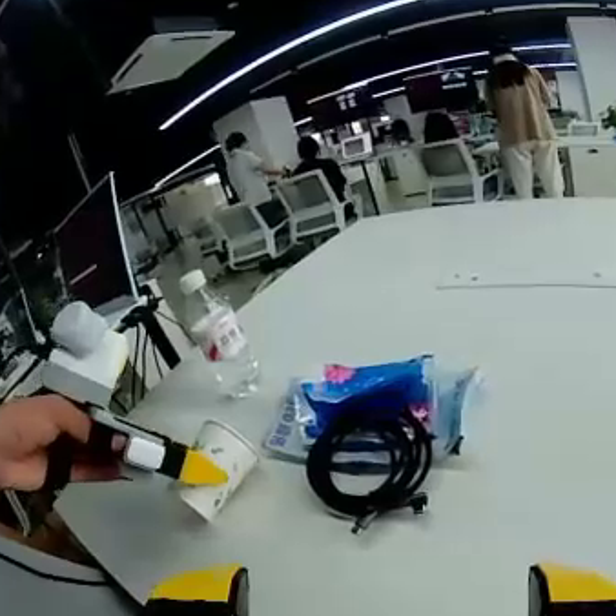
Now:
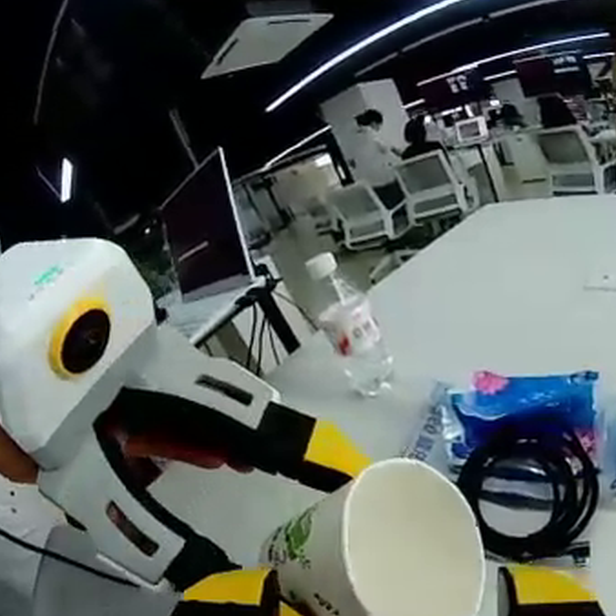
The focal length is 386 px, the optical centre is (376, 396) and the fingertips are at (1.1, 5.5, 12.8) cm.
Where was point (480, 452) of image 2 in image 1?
[328, 431]
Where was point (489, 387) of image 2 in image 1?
[338, 377]
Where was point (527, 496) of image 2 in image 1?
[371, 463]
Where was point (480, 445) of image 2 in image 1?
[328, 425]
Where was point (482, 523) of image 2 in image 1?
[333, 490]
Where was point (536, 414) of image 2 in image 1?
[375, 394]
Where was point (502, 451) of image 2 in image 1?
[347, 428]
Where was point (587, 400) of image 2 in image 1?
[418, 376]
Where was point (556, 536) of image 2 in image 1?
[395, 491]
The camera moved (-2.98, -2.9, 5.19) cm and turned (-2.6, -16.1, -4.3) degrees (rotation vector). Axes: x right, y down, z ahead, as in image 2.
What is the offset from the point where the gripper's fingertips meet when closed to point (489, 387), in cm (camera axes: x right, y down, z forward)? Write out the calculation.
Same point in image 1: (338, 377)
Lens distortion: too large to triangulate
Depth ≈ 35.2 cm
Right of the camera ≈ 10.6 cm
Down from the camera ≈ -0.9 cm
Offset = (right, down, depth) - fingertips = (10.6, -0.9, 35.2) - (1.1, 5.5, 12.8) = (9.5, -6.4, 22.4) cm
Between the fingers? no
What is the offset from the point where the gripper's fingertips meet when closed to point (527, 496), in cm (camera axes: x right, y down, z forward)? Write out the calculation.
Same point in image 1: (371, 463)
Lens distortion: too large to triangulate
Depth ≈ 26.4 cm
Right of the camera ≈ 11.2 cm
Down from the camera ≈ 7.5 cm
Offset = (right, down, depth) - fingertips = (11.2, 7.5, 26.4) - (1.1, 5.5, 12.8) = (10.1, 2.0, 13.6) cm
Between the fingers? no
